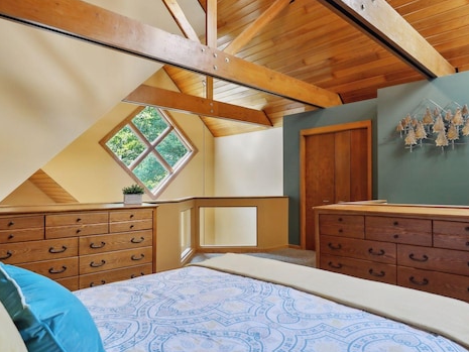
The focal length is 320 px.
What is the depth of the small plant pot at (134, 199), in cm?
324.2
